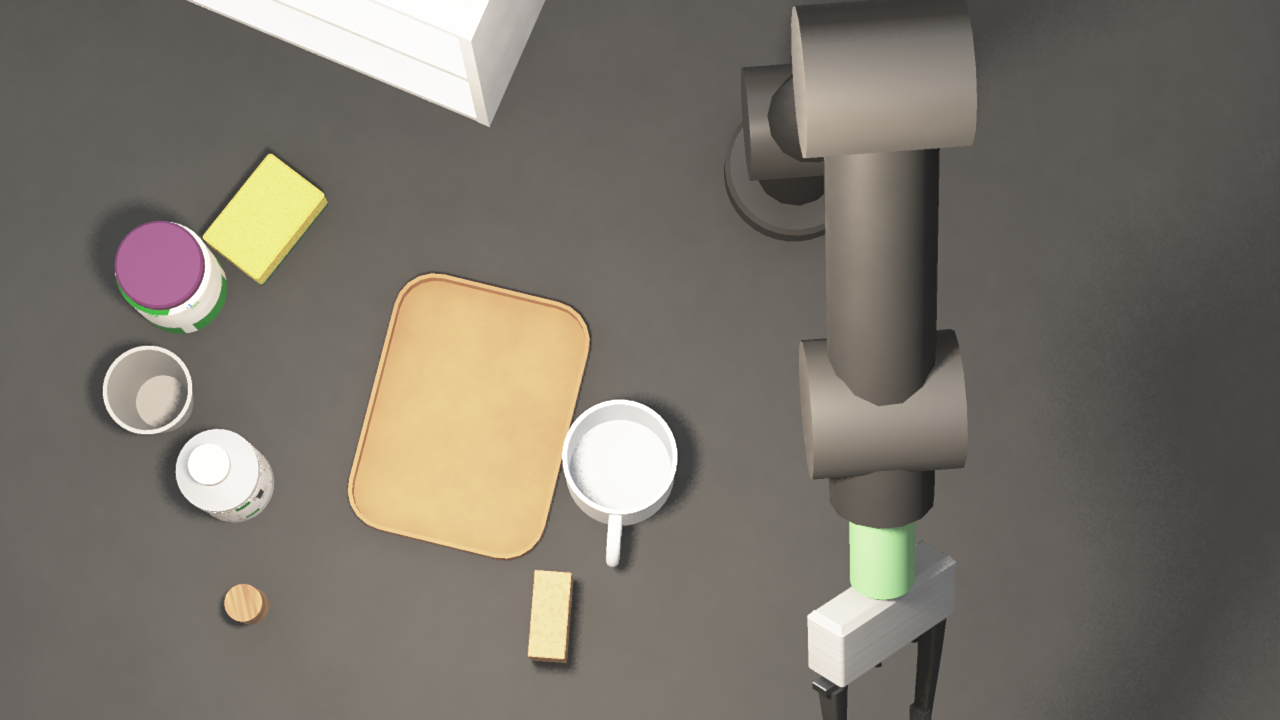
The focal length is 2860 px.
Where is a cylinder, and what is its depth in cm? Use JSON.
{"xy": [246, 604], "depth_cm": 220.3}
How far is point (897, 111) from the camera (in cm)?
153.9
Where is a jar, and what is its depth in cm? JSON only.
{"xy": [170, 277], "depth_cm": 216.5}
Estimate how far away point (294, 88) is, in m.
2.306
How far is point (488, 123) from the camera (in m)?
2.291
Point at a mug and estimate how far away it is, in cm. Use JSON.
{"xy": [619, 466], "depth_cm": 226.0}
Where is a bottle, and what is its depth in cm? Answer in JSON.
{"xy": [224, 475], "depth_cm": 211.9}
